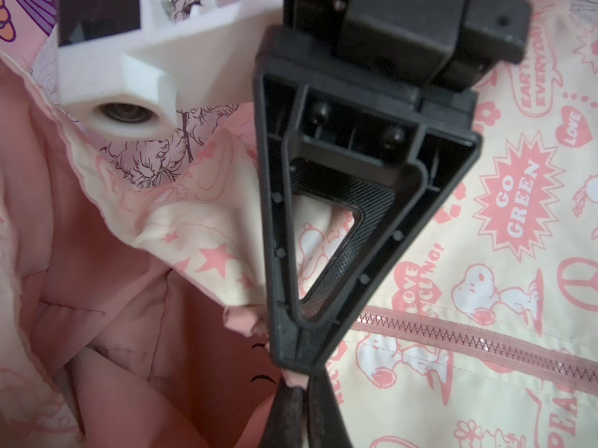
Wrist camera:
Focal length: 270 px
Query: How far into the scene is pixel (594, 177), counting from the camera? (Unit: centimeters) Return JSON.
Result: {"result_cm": 17.3}
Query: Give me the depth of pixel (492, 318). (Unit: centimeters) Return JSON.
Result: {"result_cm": 15.9}
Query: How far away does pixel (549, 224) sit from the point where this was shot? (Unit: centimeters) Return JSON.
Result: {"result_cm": 17.1}
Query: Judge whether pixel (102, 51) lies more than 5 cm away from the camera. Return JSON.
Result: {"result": true}
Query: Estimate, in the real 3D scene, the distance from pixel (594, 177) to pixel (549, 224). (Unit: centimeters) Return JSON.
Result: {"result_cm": 4.5}
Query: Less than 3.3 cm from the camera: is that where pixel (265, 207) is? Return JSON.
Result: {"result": false}
